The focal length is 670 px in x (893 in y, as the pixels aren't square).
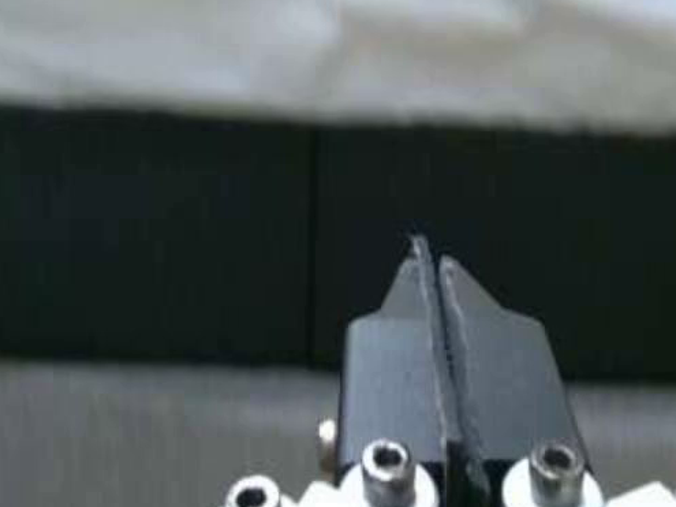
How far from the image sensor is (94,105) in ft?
1.220

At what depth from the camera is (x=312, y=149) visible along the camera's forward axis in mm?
380

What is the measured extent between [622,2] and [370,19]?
128 millimetres

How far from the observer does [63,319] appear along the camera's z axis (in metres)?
0.403

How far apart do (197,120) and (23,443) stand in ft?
0.634

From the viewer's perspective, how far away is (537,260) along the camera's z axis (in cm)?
39.4

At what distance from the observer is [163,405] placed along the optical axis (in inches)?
16.19

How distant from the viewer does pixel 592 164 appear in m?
0.381

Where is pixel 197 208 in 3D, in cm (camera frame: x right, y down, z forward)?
(-8.0, -1.9, 38.8)

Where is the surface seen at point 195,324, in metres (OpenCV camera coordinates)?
(-0.084, 0.032, 0.404)

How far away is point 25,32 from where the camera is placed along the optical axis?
358mm

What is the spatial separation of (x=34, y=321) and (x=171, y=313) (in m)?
0.080

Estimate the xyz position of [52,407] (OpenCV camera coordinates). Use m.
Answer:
(-0.175, 0.072, 0.416)

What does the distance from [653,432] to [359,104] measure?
22.9 centimetres

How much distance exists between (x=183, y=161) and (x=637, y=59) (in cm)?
25.4

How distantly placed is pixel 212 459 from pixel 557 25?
0.909ft

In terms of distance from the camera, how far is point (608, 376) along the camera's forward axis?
405mm

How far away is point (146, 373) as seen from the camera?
412 mm
